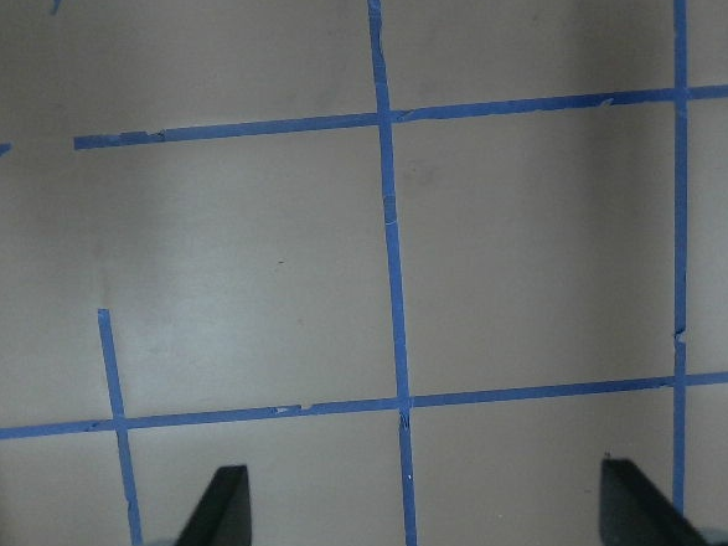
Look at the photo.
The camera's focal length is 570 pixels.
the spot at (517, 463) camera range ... 50.1 cm.
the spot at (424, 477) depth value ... 50.5 cm.
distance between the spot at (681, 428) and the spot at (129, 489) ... 48.6 cm.
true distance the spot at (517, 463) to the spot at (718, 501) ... 18.5 cm.
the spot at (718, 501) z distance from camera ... 50.2 cm.
